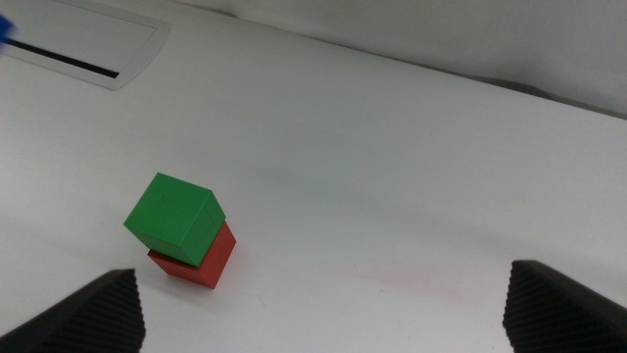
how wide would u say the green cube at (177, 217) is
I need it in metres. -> Approximately 0.068 m
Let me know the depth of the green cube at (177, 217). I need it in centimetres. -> Approximately 33.5 cm
